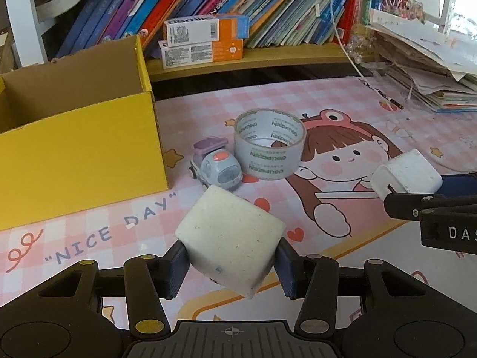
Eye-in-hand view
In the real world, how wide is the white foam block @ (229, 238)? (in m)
0.051
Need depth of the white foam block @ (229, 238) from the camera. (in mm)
138
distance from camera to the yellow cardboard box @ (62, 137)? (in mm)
211
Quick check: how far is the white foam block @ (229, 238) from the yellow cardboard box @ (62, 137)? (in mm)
177
